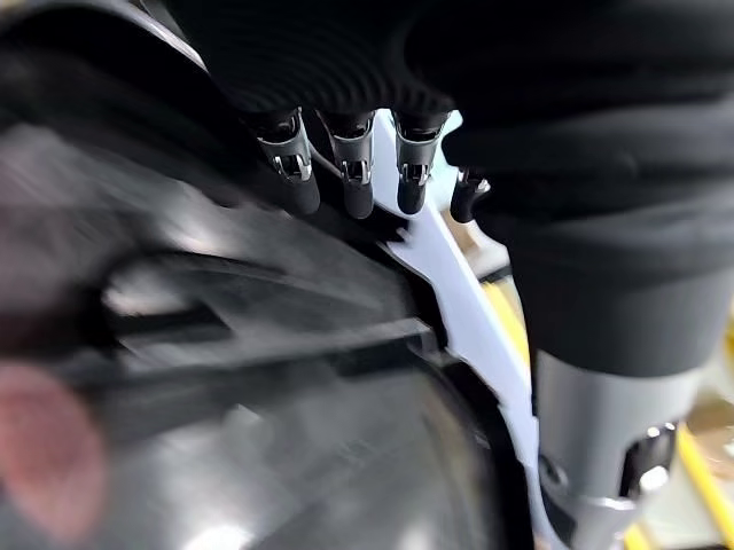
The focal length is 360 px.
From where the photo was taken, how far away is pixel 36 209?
14.1 centimetres

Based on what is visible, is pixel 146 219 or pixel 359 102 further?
pixel 146 219

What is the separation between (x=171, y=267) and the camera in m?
0.172

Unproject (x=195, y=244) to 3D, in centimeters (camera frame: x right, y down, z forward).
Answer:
(-9.2, -2.6, 18.5)

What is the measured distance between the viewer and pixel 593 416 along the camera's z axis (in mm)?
68

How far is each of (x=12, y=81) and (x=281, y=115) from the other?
0.419ft

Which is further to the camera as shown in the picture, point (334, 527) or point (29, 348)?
point (334, 527)

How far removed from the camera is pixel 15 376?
4.83 inches

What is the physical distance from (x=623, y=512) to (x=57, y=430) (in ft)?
0.560

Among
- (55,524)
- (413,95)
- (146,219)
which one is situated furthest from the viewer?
(146,219)

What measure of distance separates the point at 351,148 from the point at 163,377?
126 mm

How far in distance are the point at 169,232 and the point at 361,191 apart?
97mm

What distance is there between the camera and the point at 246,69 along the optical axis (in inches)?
2.87

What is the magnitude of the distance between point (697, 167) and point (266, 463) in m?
0.184

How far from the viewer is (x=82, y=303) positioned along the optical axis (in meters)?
0.142

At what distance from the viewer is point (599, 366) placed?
63 millimetres

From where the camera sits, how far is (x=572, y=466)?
0.075 metres

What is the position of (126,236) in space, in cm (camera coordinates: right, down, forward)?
(-11.2, -2.7, 16.3)

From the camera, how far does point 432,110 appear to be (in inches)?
2.93

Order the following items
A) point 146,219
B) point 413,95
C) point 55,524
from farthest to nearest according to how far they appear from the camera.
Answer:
point 146,219 > point 55,524 > point 413,95

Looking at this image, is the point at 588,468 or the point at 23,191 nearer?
the point at 588,468

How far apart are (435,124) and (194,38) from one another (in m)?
0.085

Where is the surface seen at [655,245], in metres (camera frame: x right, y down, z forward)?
(0.039, -0.007, 0.050)
